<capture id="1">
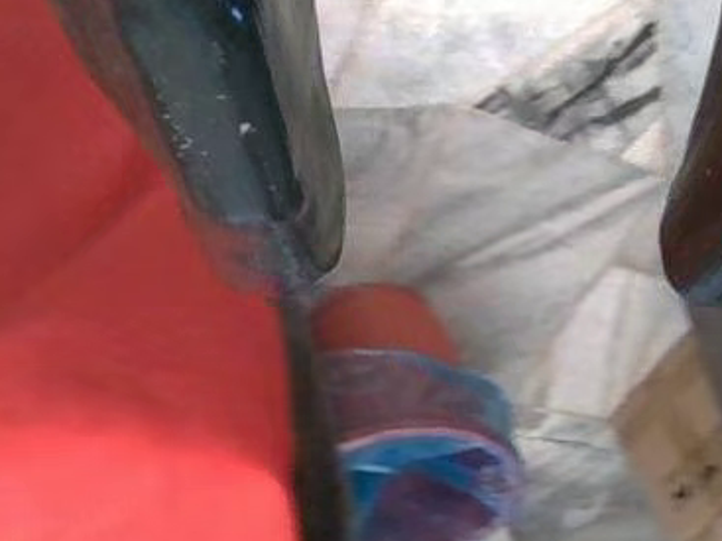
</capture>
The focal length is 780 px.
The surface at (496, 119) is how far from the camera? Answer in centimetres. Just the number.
83.4

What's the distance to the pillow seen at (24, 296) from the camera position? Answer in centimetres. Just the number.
37.9

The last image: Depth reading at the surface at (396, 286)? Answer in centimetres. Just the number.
96.1

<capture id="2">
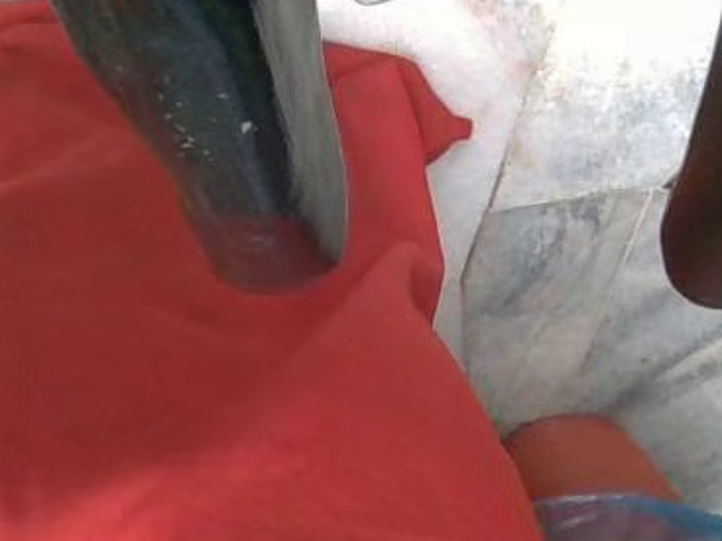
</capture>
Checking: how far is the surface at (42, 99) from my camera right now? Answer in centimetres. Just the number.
45.0

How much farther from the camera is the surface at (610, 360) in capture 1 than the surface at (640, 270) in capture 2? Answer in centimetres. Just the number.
40.1

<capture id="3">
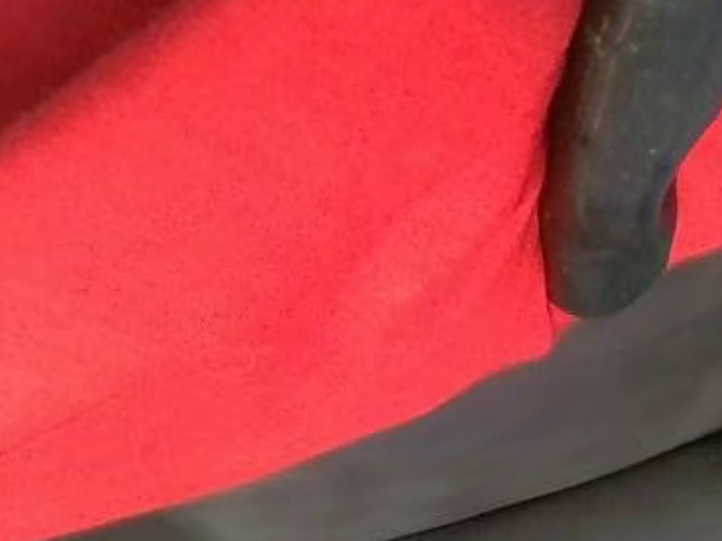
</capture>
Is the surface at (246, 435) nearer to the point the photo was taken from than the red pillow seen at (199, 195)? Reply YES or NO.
NO

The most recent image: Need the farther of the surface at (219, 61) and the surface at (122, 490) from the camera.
surface at (122, 490)

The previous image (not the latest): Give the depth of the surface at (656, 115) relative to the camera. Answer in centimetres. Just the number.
63.4

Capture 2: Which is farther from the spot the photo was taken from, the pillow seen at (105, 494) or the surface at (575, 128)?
surface at (575, 128)

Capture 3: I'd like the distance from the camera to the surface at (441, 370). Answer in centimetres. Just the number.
9.3

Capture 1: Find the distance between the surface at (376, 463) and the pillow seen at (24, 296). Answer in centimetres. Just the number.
51.1

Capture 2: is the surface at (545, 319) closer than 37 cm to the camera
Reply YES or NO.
NO

